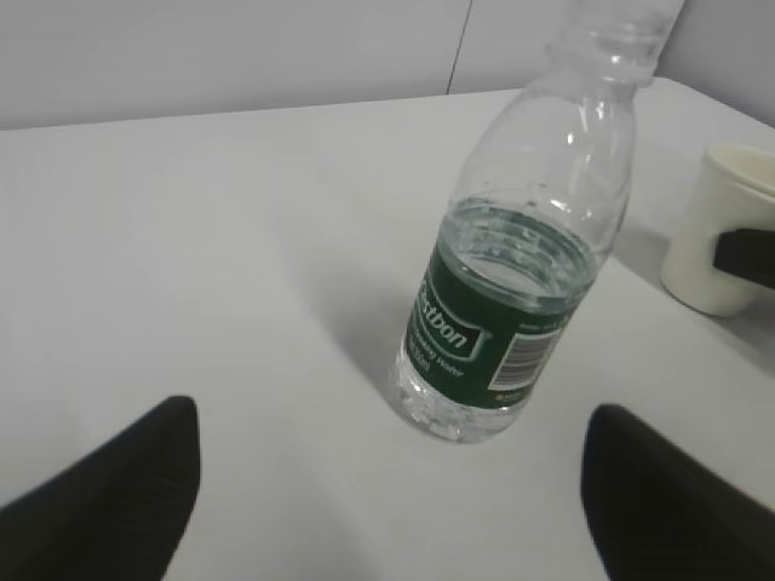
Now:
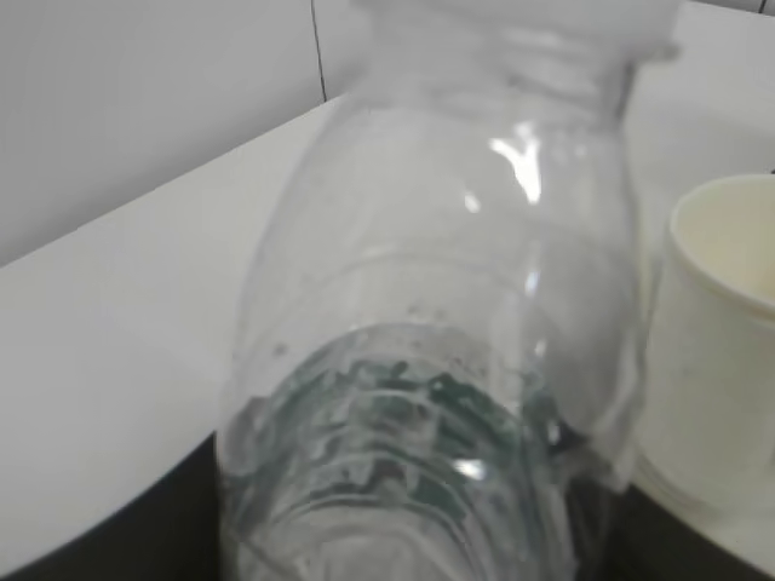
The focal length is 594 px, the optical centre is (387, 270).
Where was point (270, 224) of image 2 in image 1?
[394, 146]
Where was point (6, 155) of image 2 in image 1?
[234, 31]
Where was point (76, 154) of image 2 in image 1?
[274, 51]
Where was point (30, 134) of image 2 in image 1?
[254, 23]
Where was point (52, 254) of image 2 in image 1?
[235, 113]
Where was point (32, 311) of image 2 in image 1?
[218, 140]
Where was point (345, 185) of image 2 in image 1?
[455, 142]
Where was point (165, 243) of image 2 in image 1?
[315, 133]
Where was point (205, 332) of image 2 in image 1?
[337, 189]
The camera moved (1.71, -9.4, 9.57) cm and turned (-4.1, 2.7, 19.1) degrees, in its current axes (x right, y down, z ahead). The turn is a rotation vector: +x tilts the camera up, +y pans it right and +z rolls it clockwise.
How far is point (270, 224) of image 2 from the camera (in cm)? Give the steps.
Match in image 1: (394, 146)
Lens distortion: small
Corrected for the turn = (394, 146) rotated by (4.1, -2.7, -19.1) degrees = (317, 111)
Parallax in y = 111 - 224 = -113 px
Pixels from centre = 111 - 270 = -159 px
Depth = (focal length * move down - pixels from centre * move ahead) / parallax = (594 * (-9.4) - (-159) * 9.57) / (-113) = (-5583.6 - (-1521.63)) / (-113) = -4061.97 / (-113) = 35.9 cm
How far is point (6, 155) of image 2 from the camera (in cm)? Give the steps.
Match in image 1: (234, 31)
Lens distortion: small
Corrected for the turn = (234, 31) rotated by (4.1, -2.7, -19.1) degrees = (119, 48)
Parallax in x = 119 - 6 = 113 px
Pixels from centre = 119 - 387 = -268 px
Depth = (focal length * move right - pixels from centre * move ahead) / parallax = (594 * 1.71 - (-268) * 9.57) / 113 = (1015.74 - (-2564.76)) / 113 = 3580.5 / 113 = 31.7 cm
